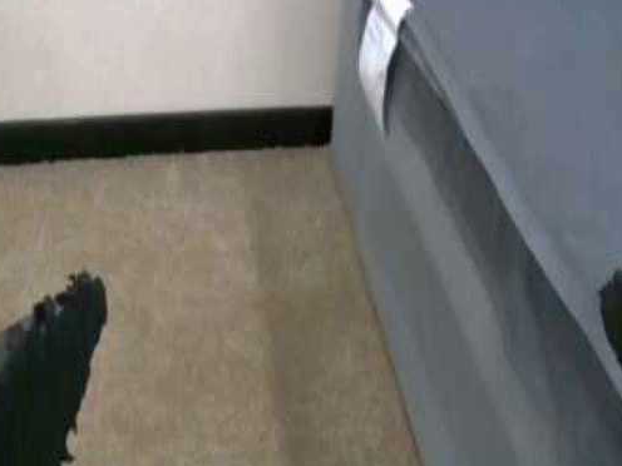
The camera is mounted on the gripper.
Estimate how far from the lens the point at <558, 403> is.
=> 35.2 centimeters
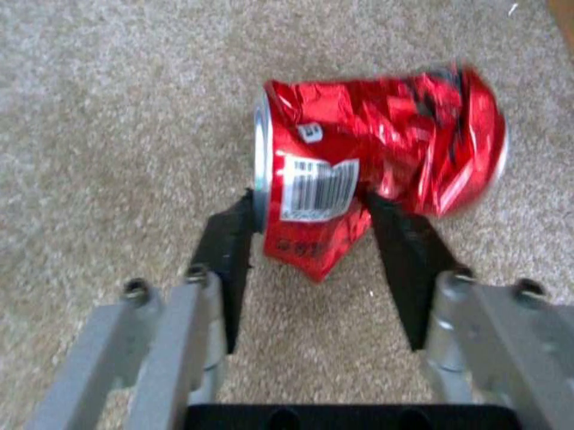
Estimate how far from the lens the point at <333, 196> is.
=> 11.4 centimeters
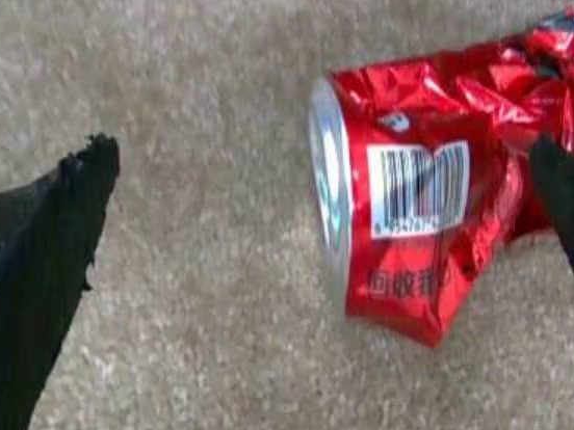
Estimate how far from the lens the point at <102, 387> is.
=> 16.5 centimeters
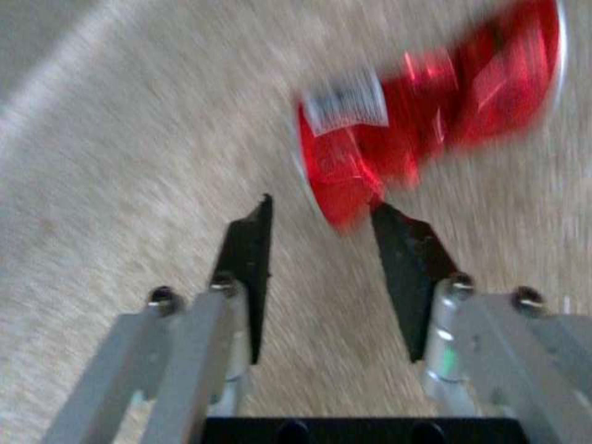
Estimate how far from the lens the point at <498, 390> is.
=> 6.6 centimeters
